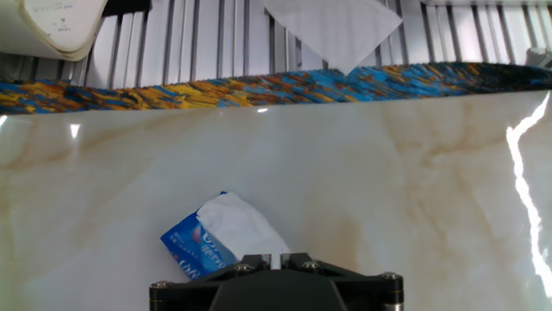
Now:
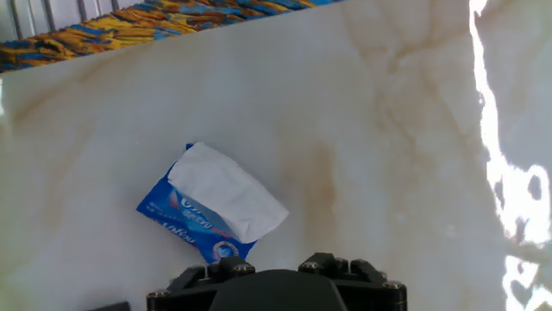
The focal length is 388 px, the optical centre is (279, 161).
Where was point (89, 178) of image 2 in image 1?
[125, 210]
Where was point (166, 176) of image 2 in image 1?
[195, 212]
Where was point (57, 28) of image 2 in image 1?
[141, 85]
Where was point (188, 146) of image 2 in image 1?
[222, 192]
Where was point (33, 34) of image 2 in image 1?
[121, 87]
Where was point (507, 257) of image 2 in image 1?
out of view
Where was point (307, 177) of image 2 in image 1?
[330, 250]
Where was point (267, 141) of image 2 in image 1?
[297, 207]
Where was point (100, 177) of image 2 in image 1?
[135, 211]
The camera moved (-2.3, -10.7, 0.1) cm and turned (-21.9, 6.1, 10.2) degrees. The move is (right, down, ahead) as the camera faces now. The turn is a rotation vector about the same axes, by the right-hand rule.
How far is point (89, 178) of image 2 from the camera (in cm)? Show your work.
In image 1: (125, 210)
Lens distortion: small
Without the rotation = (125, 210) rotated by (21.9, -6.1, -10.2) degrees = (71, 91)
Disparity in y = 91 - 178 = -87 px
Pixels from centre = 91 - 161 = -70 px
Depth = (focal length · move down - pixels from centre · move ahead) / disparity = (388 · (-10.7) - (-70) · 0.1) / (-87) = (-4151.6 - (-7)) / (-87) = -4144.6 / (-87) = 47.6 cm
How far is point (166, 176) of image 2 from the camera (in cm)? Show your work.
In image 1: (195, 212)
Lens distortion: small
Without the rotation = (195, 212) rotated by (21.9, -6.1, -10.2) degrees = (146, 80)
Disparity in y = 80 - 176 = -96 px
Pixels from centre = 80 - 161 = -81 px
Depth = (focal length · move down - pixels from centre · move ahead) / disparity = (388 · (-10.7) - (-81) · 0.1) / (-96) = (-4151.6 - (-8.1)) / (-96) = -4143.5 / (-96) = 43.2 cm
